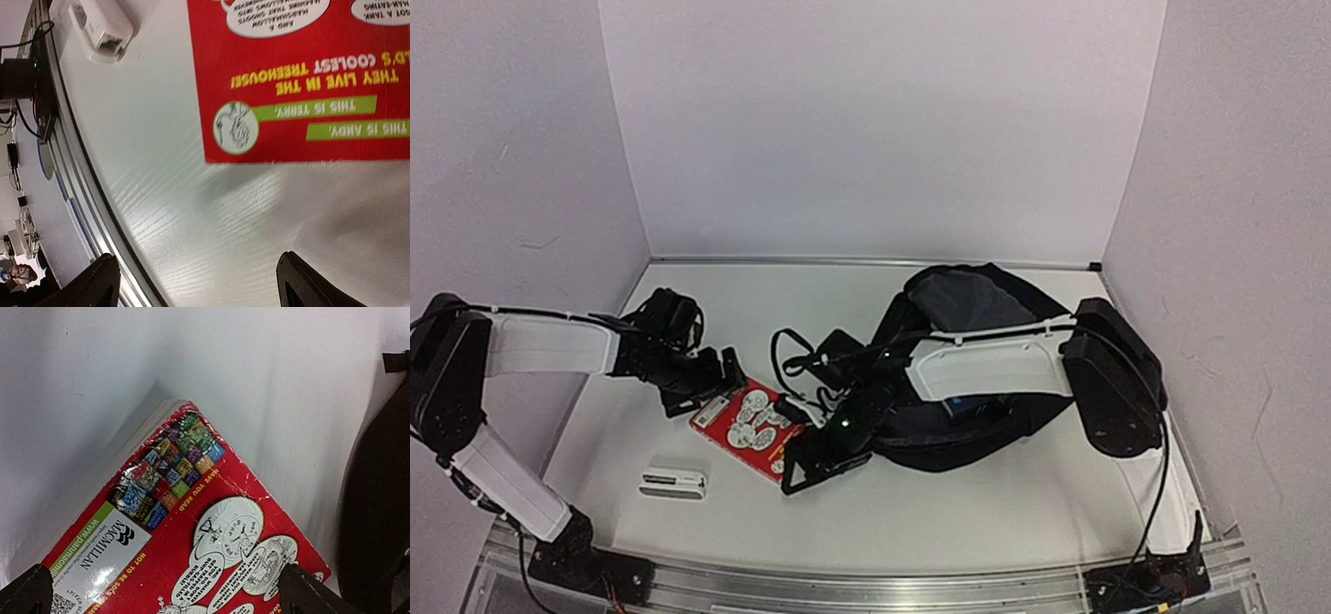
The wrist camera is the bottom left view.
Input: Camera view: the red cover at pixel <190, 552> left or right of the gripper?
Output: Right.
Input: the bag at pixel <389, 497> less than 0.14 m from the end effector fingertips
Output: Nope.
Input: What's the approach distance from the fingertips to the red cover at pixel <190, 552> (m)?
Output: 0.031 m.
